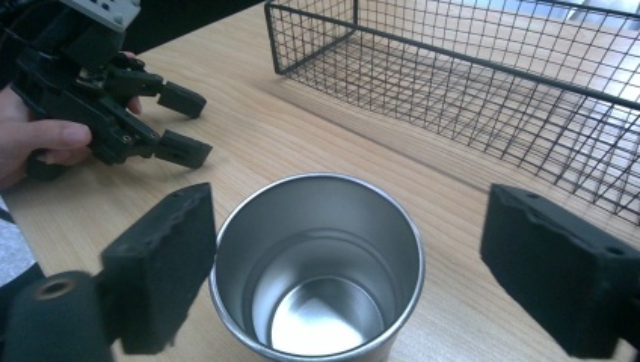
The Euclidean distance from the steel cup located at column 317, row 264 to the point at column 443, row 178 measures 126 mm.
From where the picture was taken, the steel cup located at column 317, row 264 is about 184 mm away.
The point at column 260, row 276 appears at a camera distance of 165 mm.
